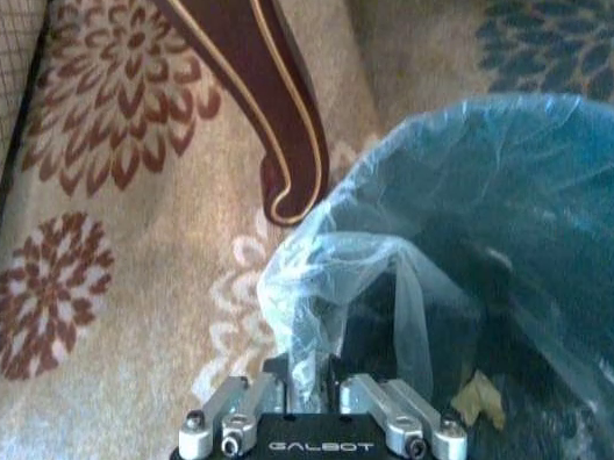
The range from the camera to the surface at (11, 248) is 24.2 inches.
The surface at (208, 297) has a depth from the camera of 19.7 inches.
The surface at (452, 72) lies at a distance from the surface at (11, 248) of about 29.4 inches.
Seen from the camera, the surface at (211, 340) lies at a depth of 18.7 inches.
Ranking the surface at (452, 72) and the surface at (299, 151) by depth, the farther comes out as the surface at (452, 72).
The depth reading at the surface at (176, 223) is 22.3 inches.
